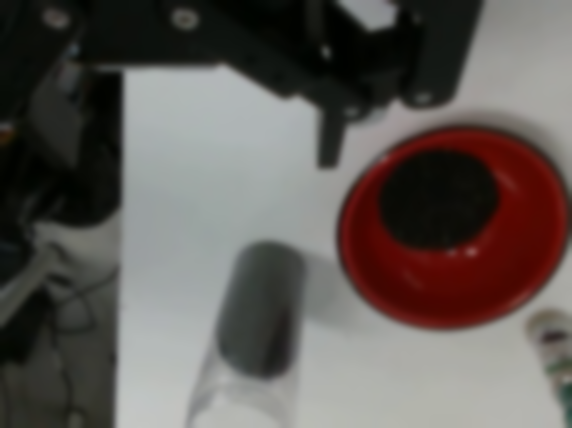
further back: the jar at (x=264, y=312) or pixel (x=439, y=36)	the jar at (x=264, y=312)
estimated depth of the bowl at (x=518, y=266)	39 cm
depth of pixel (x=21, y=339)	117 cm
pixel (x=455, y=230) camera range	42 cm
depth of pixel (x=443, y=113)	39 cm
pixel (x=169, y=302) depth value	48 cm
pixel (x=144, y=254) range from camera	46 cm
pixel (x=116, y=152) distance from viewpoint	85 cm
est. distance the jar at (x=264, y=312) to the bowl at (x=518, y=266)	19 cm
